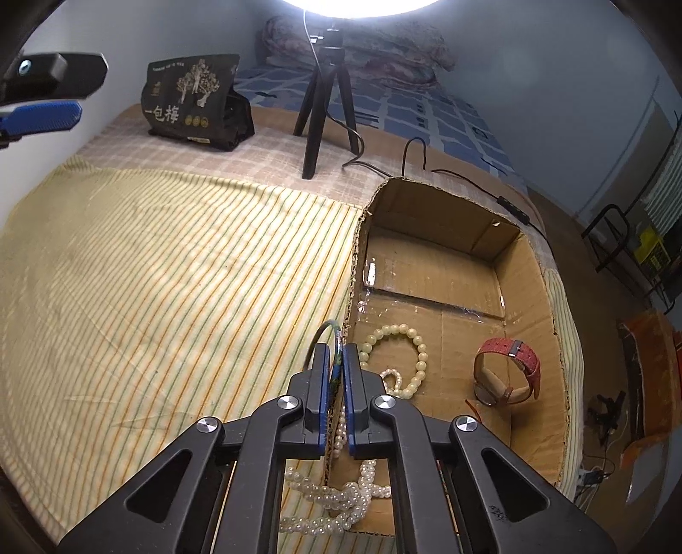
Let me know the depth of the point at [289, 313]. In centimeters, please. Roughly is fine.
20cm
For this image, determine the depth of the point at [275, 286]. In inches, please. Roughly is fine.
8in
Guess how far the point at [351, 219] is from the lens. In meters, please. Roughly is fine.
0.27m
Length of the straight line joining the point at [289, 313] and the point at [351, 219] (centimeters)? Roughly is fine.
13cm
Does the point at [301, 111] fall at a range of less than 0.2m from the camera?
no
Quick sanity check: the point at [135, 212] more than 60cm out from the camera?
no
